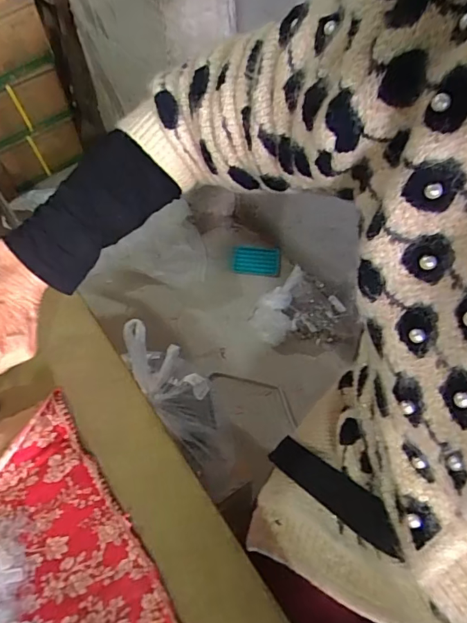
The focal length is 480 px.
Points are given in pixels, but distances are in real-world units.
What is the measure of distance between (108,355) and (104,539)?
0.16 meters

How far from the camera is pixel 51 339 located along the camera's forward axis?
45.1 centimetres

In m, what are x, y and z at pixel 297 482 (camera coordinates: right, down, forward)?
(0.061, 0.162, 0.455)

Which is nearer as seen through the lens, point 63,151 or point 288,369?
point 288,369

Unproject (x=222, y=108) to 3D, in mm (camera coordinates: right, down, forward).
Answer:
(-8, -146, 341)

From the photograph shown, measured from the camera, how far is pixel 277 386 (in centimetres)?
122.1

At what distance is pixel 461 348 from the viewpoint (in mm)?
235

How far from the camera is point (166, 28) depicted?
3.266 ft

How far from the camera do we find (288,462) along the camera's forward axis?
487 mm

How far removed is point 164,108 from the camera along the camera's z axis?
0.38 meters

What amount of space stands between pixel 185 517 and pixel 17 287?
227 mm

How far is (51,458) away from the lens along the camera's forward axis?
0.38 metres

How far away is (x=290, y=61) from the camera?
0.29 m

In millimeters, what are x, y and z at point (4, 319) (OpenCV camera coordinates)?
(-184, 6, 381)

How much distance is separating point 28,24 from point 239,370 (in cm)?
120.0

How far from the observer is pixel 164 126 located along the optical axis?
38.6 centimetres

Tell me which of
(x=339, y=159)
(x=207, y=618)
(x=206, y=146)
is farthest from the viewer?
(x=206, y=146)

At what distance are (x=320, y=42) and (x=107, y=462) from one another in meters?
0.34

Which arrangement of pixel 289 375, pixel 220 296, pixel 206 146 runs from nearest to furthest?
1. pixel 206 146
2. pixel 289 375
3. pixel 220 296

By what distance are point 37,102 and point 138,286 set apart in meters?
0.73

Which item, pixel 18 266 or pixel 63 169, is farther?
pixel 63 169

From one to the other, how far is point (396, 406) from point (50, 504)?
0.855 feet

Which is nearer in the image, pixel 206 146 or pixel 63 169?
pixel 206 146
